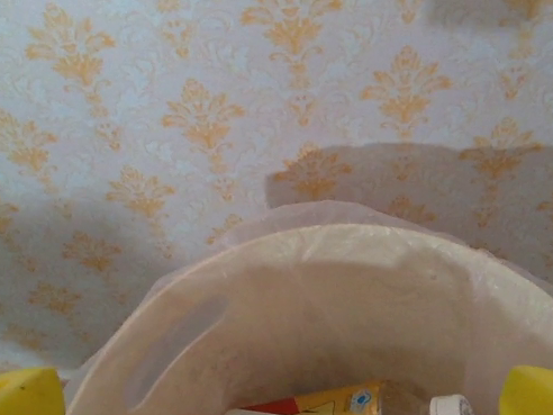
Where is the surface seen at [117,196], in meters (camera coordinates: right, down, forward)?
(-0.132, -0.009, 0.366)

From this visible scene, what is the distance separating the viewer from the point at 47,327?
1.620 feet

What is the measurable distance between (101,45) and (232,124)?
9.8 cm

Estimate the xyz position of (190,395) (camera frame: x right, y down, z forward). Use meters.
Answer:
(-0.060, 0.131, 0.301)

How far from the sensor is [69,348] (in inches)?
20.51

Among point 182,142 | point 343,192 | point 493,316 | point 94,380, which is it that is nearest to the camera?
point 94,380

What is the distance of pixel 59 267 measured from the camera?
0.427m

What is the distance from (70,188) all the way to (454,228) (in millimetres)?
328

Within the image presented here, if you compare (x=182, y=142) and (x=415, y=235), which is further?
(x=182, y=142)

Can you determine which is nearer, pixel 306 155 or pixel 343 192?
pixel 306 155

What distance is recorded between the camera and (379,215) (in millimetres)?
273

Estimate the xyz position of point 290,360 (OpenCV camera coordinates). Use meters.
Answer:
(0.012, 0.125, 0.355)

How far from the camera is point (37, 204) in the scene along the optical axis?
1.226 ft

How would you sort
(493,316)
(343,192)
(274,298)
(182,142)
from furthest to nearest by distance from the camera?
(343,192)
(182,142)
(274,298)
(493,316)

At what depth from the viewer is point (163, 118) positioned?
318mm

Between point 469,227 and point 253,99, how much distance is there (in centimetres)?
21.9

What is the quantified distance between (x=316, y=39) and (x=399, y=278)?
0.162m

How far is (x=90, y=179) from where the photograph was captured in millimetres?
355

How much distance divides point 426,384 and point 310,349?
9.4cm

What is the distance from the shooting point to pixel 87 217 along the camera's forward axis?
1.258 feet

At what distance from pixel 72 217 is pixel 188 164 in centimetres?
12.4

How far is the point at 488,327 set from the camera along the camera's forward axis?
10.01 inches
